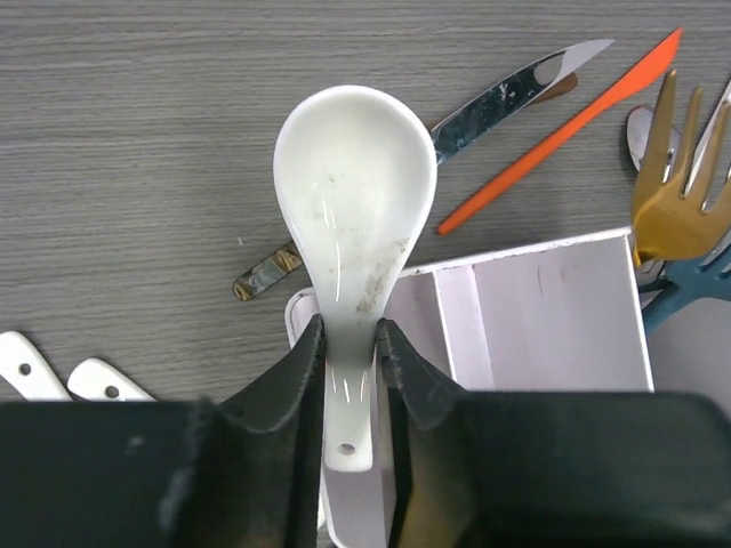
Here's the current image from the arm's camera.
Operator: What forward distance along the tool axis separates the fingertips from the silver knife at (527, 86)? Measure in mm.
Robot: 140 millimetres.
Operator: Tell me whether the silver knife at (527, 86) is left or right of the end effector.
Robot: Right.
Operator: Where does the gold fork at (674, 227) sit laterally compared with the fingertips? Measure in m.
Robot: 0.080 metres to the right.
